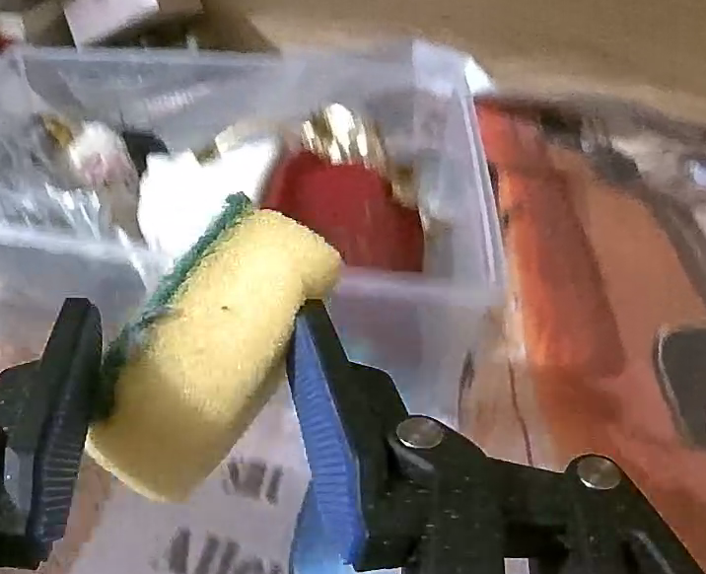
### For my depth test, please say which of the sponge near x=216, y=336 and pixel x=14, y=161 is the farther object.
pixel x=14, y=161

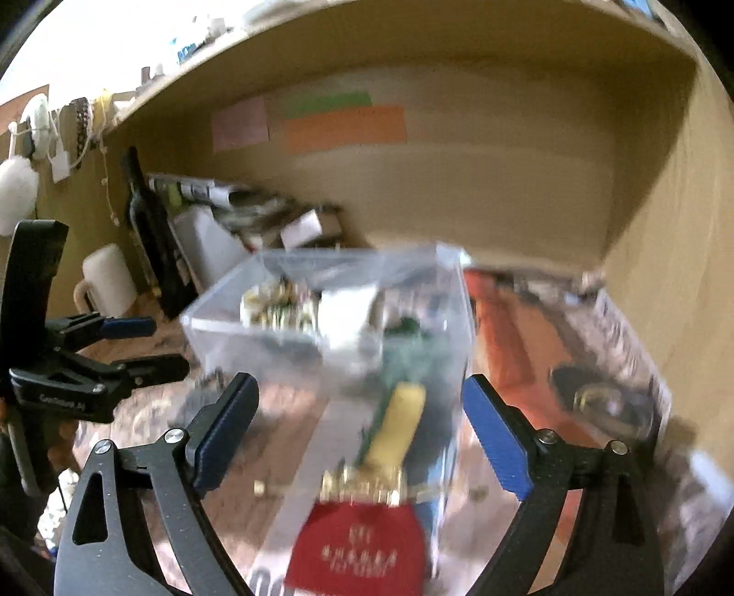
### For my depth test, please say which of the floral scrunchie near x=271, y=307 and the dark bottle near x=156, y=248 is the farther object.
dark bottle

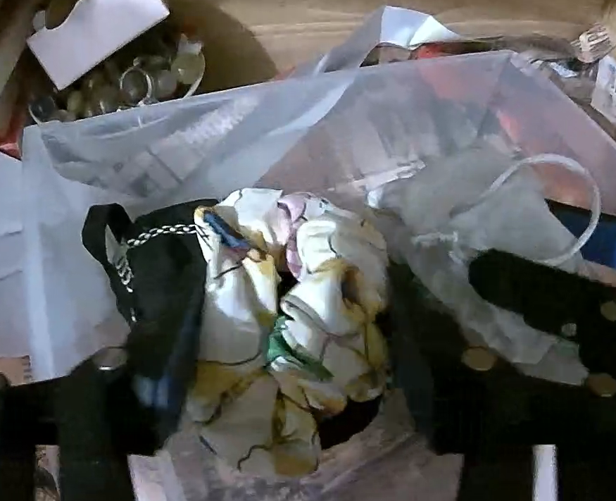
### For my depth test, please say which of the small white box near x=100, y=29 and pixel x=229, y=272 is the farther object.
small white box near x=100, y=29

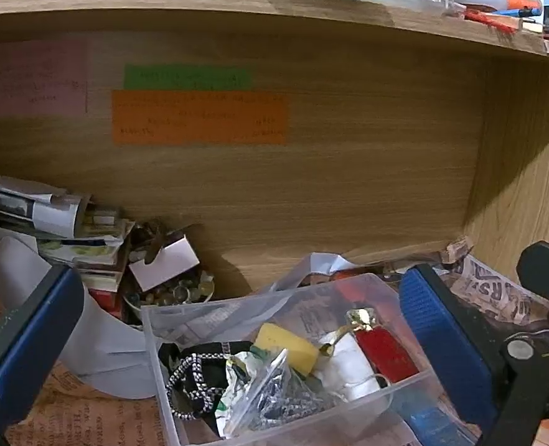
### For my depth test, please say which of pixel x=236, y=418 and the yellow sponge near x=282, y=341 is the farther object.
yellow sponge near x=282, y=341

